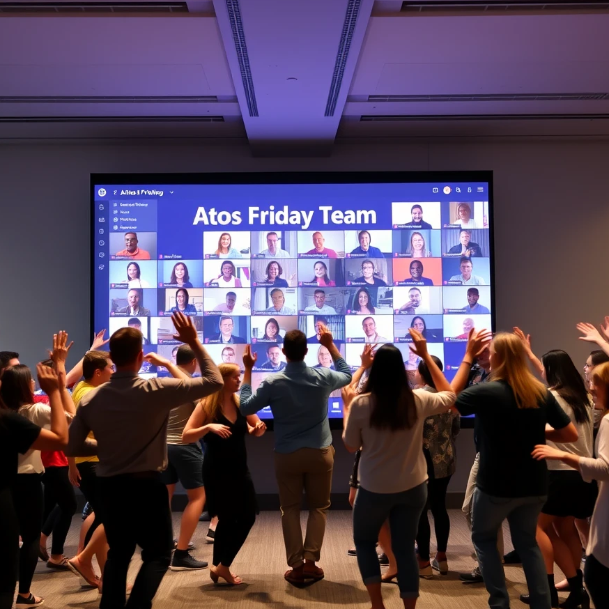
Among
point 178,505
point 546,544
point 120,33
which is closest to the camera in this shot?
point 546,544

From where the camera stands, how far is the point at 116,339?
3.27 m

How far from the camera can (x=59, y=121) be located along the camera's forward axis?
665cm

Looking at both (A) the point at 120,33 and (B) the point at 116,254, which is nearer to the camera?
(A) the point at 120,33

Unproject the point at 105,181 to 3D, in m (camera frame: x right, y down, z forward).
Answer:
(-1.96, -1.21, 6.82)

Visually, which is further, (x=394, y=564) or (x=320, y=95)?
(x=320, y=95)

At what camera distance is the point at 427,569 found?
4.68m

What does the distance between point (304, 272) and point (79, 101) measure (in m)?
2.59

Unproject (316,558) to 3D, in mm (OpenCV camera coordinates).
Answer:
(80, 1661, 4508)

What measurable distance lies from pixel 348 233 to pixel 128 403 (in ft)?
13.3

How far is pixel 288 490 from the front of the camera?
444 centimetres

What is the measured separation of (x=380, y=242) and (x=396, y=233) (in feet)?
0.62

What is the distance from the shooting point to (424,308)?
6807 millimetres

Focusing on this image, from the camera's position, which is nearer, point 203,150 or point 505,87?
point 505,87

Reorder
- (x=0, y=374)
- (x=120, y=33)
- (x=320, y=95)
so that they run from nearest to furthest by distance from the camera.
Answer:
(x=0, y=374)
(x=120, y=33)
(x=320, y=95)

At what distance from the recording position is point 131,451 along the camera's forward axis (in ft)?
10.5

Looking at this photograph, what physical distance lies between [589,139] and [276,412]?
485 centimetres

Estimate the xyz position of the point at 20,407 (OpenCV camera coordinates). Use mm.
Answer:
(-1540, 558, 3737)

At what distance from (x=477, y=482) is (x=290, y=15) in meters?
3.04

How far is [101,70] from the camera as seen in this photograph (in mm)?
5502

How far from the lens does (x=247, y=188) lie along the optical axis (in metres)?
6.90

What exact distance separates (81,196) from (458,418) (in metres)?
4.50

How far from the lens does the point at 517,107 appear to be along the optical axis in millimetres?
6429
